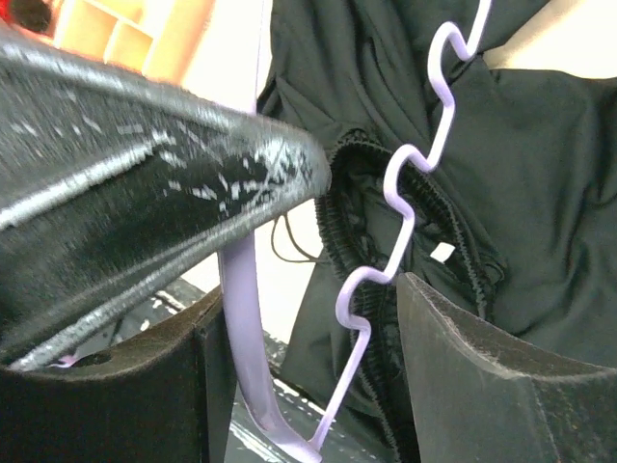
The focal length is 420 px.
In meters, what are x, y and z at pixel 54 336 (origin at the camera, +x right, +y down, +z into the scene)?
(-0.047, 0.019, 0.079)

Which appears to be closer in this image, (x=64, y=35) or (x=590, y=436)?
(x=590, y=436)

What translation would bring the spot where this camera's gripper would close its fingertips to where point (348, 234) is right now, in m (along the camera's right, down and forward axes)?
(0.025, -0.015, 0.163)

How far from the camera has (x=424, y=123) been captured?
0.30 meters

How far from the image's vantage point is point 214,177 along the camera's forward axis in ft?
0.28

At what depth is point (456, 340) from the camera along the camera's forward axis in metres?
0.08

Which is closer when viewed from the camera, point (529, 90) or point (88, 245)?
point (88, 245)

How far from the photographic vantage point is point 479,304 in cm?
24.8

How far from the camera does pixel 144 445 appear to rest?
66 millimetres

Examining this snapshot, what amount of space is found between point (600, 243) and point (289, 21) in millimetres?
298

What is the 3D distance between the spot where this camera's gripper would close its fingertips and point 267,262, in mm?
241

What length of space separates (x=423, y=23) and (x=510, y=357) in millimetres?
302

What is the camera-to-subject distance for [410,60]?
0.31m

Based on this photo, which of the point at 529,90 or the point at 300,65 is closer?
the point at 529,90

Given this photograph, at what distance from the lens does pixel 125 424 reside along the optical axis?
2.32 inches

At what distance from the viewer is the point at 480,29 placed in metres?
0.28

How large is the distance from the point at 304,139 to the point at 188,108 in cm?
2.4

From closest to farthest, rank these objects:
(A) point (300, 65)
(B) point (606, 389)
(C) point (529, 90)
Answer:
(B) point (606, 389), (C) point (529, 90), (A) point (300, 65)

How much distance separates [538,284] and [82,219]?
28.4 centimetres

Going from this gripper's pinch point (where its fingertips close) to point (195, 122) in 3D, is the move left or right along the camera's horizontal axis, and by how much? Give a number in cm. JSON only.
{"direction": "left", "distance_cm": 2.6}

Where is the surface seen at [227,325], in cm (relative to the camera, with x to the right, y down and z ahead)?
(-2.1, 2.4, 10.8)

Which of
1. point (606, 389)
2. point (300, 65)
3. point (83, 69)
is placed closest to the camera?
point (606, 389)

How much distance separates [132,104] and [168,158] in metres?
0.01

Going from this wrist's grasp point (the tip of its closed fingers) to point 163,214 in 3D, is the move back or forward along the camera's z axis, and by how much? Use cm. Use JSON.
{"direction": "back", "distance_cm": 6.5}

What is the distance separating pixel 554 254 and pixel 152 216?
270 millimetres

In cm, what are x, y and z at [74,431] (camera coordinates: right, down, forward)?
(-2.9, 2.5, 5.3)

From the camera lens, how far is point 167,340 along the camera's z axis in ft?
0.28
